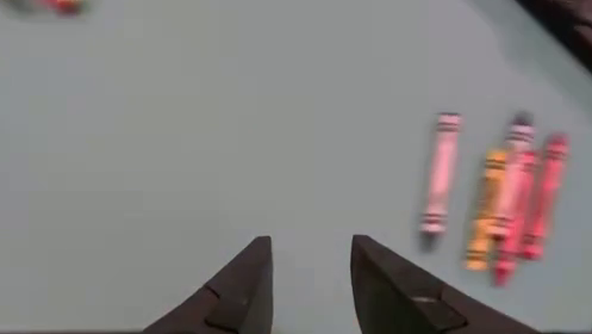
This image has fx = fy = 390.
> In this picture, how far from the camera is the red crayon at (558, 147)?
About 25.3 centimeters
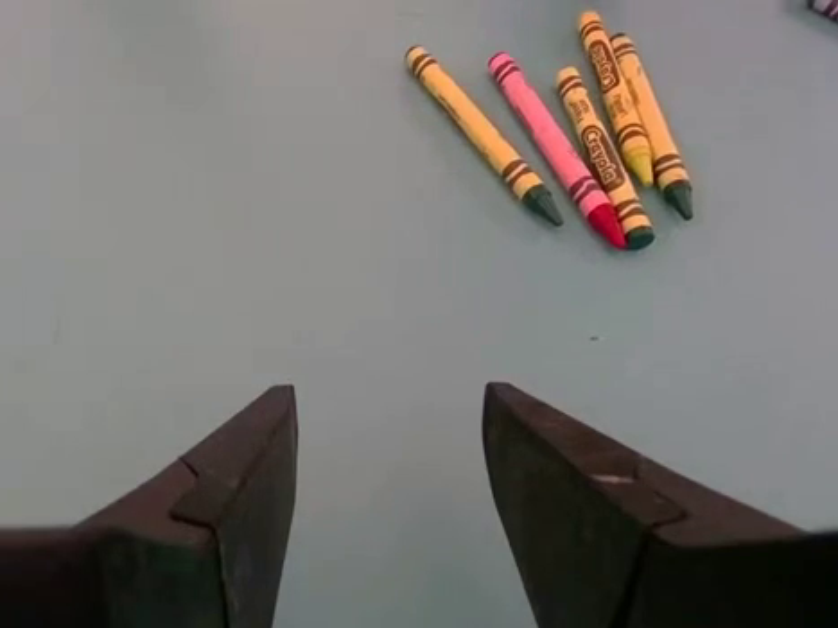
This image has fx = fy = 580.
> In this picture, how far from the camera is the red crayon at (549, 140)?
About 19.3 centimeters
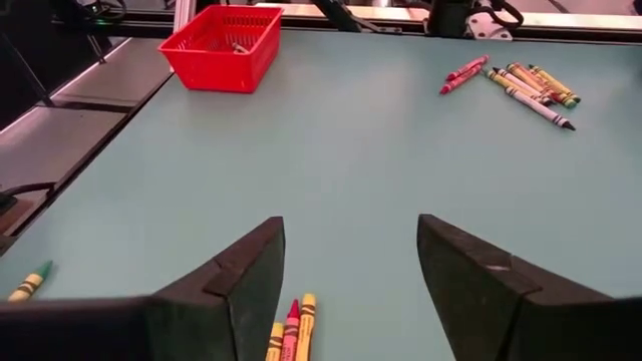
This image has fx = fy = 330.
> In this picture, how far from the camera is the yellow crayon at (308, 304)?
About 20.3 centimeters
